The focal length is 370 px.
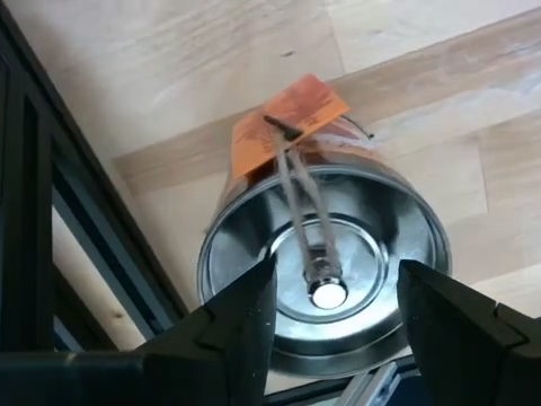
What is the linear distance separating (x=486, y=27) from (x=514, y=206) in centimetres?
9.7

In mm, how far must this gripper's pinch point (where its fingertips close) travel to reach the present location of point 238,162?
45

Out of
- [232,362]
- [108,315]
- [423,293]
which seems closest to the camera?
[232,362]

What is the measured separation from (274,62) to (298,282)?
0.353ft

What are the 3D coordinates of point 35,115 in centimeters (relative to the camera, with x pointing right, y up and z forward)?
(-9.9, 3.7, 16.3)

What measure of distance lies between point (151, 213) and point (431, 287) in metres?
0.16

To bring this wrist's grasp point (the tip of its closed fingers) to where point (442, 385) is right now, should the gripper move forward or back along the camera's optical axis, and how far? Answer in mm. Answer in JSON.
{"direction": "back", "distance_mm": 32}

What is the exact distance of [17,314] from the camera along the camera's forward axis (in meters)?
0.12

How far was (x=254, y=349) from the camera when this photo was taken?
78 mm

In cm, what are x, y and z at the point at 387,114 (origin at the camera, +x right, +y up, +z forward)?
(5.8, 4.4, 17.6)

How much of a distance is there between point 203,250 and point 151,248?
12.1 centimetres

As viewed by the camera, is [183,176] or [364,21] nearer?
[364,21]

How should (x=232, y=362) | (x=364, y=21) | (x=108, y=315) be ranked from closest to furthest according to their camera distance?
(x=232, y=362) → (x=364, y=21) → (x=108, y=315)

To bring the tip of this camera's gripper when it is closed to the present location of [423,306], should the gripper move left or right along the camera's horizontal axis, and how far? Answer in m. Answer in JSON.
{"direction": "right", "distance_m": 0.017}

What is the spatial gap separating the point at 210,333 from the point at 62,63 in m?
0.16

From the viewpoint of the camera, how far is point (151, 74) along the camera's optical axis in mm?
175

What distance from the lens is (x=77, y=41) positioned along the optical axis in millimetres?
171

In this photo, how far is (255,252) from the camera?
0.347 ft

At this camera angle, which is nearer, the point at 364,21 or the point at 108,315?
the point at 364,21

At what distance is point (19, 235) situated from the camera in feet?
0.43

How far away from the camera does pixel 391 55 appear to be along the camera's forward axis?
0.17 meters

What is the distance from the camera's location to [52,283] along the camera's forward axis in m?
0.14

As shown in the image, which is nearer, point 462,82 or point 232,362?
point 232,362

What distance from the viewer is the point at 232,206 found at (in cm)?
9.9

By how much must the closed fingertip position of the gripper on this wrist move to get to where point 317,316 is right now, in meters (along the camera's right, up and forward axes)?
(-0.004, -0.015, 0.005)

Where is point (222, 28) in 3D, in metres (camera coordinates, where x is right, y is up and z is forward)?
(-0.021, 0.077, 0.165)

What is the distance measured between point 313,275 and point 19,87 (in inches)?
5.67
